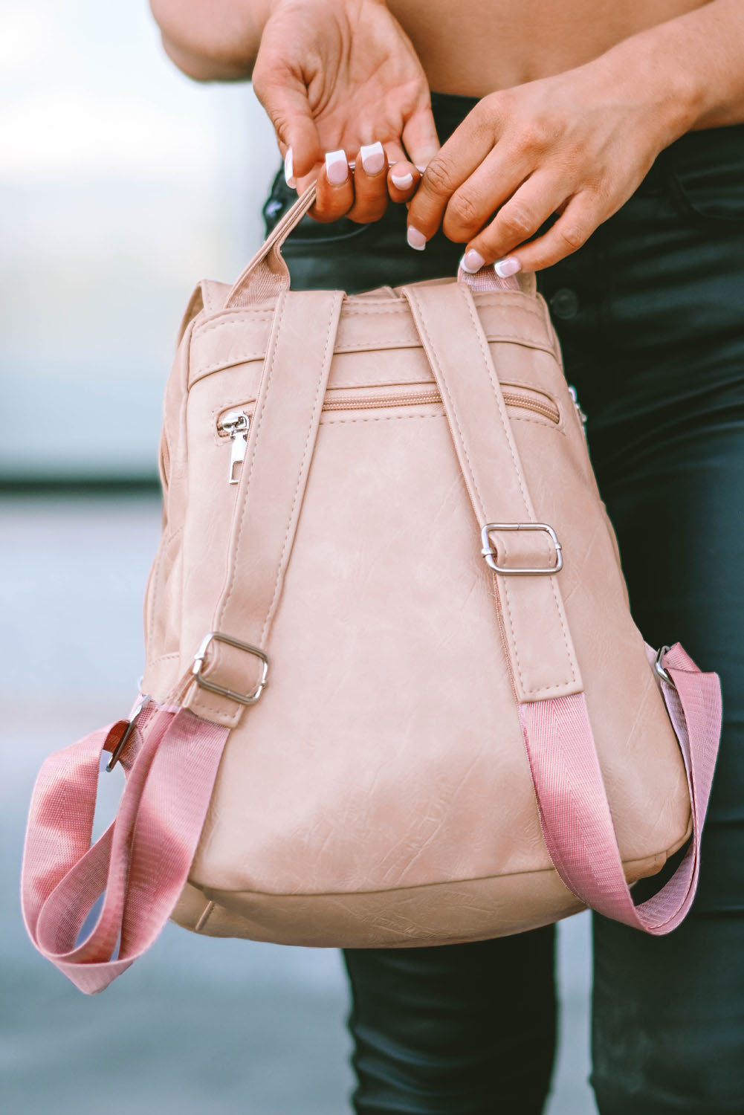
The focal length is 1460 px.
<question>depth of the padded shoulder strap at (267, 502)
Give it in millimetres. A rough figure will do.</question>
<answer>Approximately 661 millimetres.</answer>
<question>depth of the pink webbing strap at (122, 849)
Give it in millimetres. A rough figure will do.</question>
<answer>Approximately 630 millimetres.</answer>
<question>depth of the silver hardware at (520, 526)
Give it in millimetres. A rough figure will do.</question>
<answer>Approximately 666 millimetres.</answer>
<question>depth of the backpack purse
Give it in millimetres. A rough figure will do.</question>
<answer>Approximately 645 millimetres.</answer>
<question>depth of the front zipper pocket
Give it in millimetres. A rough figure will do.</question>
<answer>Approximately 683 millimetres.</answer>
<question>depth of the surface at (665, 760)
Give it in millimetres. A rough figure will do.</question>
<answer>Approximately 666 millimetres.</answer>
<question>Estimate, in the real 3D scene, the distance from the silver hardware at (520, 526) to the surface at (665, 760). Give it in millimetres. A rough figure will do.</question>
<answer>Approximately 126 millimetres.</answer>
<question>Tell me the distance between the camera and the surface at (532, 524). Give it in millimetres. A rough figure will do.</question>
<answer>Approximately 669 millimetres.</answer>
